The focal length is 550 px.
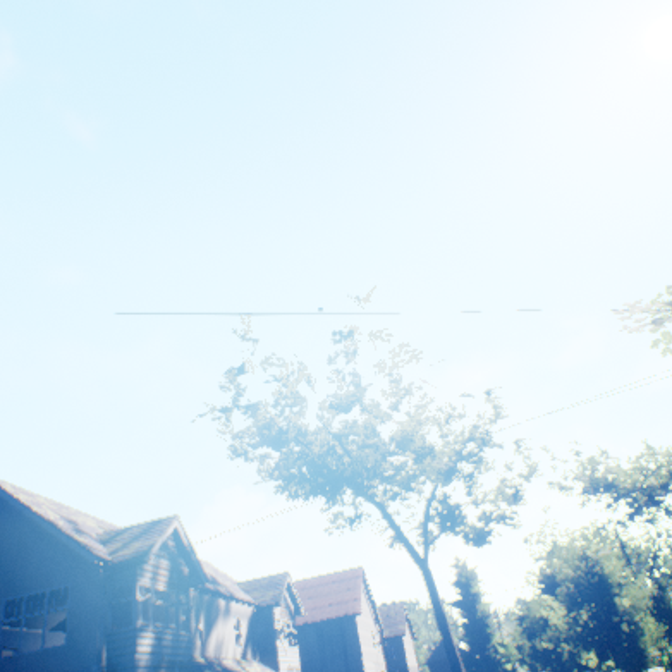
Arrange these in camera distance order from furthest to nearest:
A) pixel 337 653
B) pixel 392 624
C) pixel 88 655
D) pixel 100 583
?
pixel 392 624 > pixel 337 653 > pixel 100 583 > pixel 88 655

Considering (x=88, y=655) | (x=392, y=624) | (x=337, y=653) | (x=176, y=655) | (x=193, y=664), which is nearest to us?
(x=88, y=655)

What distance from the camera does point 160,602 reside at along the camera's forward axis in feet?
66.2

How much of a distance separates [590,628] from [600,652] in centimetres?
107

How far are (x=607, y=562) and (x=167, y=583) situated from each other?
1657 centimetres

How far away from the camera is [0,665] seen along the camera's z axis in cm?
1801

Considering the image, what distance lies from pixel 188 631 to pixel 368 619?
30.0 m

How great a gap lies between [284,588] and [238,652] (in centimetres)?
537

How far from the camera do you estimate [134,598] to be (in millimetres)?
18725

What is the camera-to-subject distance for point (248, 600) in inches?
1181

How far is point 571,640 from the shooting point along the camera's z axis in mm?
18836

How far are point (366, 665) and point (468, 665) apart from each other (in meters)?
23.0

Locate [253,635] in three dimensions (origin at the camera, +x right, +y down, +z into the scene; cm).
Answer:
(-477, 1739, 3013)

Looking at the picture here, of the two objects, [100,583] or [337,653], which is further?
[337,653]

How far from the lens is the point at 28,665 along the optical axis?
17793 mm

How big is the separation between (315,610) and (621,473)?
1154 inches

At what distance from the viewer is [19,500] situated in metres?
20.7

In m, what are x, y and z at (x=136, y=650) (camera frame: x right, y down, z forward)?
(-6.81, 10.85, 17.77)

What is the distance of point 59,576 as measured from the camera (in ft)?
63.2

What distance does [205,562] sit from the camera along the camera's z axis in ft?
122

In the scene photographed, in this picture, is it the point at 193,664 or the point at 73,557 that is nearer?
the point at 73,557

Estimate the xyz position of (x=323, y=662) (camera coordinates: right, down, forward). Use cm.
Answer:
(-99, 2570, 4075)
